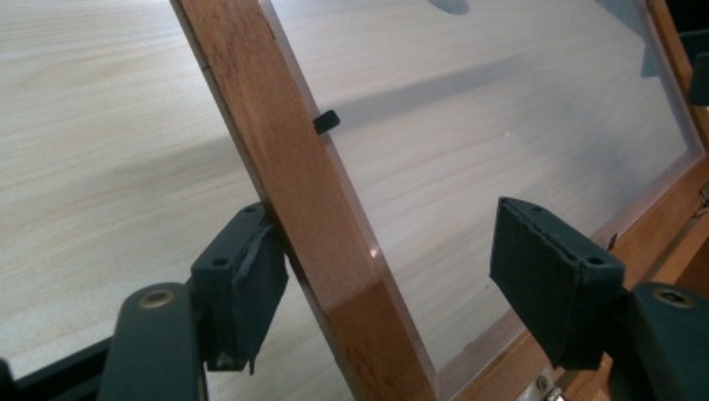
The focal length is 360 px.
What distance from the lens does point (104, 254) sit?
143 mm

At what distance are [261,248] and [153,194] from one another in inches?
4.33

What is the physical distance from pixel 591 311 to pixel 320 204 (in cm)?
5.7

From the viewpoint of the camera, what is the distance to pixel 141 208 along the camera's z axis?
15.6 cm

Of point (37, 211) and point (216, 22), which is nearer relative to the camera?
point (216, 22)

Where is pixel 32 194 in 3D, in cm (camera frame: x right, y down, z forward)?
(-13.1, -0.3, 14.7)

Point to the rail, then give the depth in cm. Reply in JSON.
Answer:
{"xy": [310, 218], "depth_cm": 8.1}

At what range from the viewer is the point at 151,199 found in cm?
15.9

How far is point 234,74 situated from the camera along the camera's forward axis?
0.077 meters

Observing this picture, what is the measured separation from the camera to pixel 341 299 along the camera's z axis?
81 mm

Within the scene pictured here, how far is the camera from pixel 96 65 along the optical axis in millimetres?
188

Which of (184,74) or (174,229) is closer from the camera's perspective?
(174,229)

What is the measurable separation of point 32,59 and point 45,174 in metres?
0.072

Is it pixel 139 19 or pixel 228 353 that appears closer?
pixel 228 353

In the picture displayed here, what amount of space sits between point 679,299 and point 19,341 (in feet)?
0.595

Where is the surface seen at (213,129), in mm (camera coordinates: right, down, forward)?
(-73, -37, 188)

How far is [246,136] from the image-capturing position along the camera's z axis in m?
0.078

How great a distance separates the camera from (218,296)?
6.5 cm
